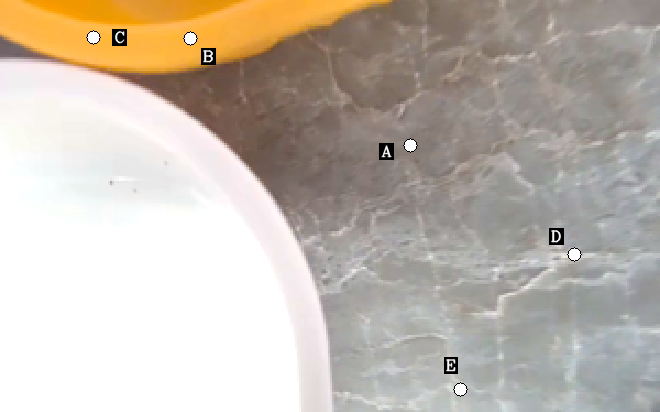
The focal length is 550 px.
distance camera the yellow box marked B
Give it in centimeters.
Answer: 8.7 centimeters
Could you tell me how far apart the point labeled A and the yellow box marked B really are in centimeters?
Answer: 8.2 centimeters
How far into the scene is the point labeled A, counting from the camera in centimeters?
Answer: 15.5 centimeters
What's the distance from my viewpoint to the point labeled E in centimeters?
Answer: 15.9 centimeters
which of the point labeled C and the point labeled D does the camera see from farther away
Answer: the point labeled D
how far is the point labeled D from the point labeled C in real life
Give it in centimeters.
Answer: 13.3 centimeters
